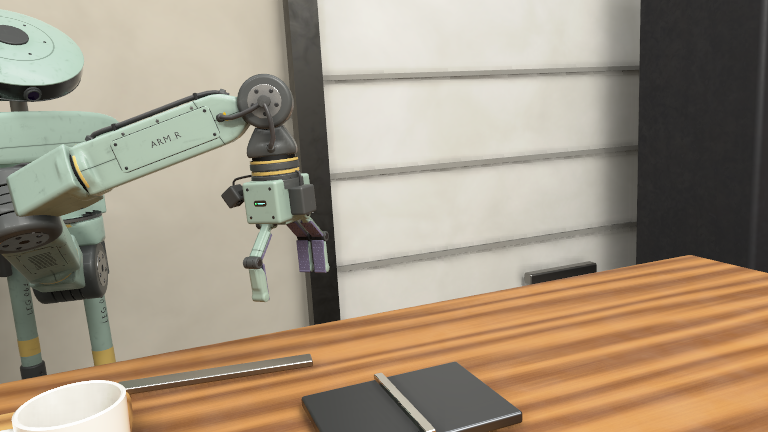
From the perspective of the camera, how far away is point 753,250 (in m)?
1.878

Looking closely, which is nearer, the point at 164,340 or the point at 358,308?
the point at 164,340

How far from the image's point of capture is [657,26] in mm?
2115

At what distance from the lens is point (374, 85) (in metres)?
2.154

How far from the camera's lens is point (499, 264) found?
2466mm

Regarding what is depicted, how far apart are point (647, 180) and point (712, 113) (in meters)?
0.367

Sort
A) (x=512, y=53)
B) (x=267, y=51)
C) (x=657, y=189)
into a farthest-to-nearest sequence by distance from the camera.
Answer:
(x=512, y=53)
(x=657, y=189)
(x=267, y=51)

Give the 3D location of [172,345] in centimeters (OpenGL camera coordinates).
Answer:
(-75.1, -46.0, -207.5)

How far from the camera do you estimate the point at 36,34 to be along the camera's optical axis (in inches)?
42.71

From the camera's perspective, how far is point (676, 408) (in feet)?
1.819

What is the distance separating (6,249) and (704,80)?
6.684ft

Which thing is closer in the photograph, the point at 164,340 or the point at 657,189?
the point at 164,340

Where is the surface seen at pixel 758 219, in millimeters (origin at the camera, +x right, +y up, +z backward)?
(1192, -11, -1861)

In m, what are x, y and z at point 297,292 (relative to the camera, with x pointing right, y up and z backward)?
(-0.328, -0.290, -2.218)

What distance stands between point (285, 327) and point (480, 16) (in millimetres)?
1415

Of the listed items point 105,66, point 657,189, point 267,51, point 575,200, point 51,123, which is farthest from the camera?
point 575,200

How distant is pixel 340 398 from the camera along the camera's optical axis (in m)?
0.587

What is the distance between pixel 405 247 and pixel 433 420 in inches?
69.28

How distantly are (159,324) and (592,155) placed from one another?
74.53 inches

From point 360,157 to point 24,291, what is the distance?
117.1 centimetres

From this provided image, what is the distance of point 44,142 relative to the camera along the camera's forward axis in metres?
1.056

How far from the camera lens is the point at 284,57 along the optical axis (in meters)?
2.079

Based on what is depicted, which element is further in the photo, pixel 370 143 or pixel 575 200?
pixel 575 200
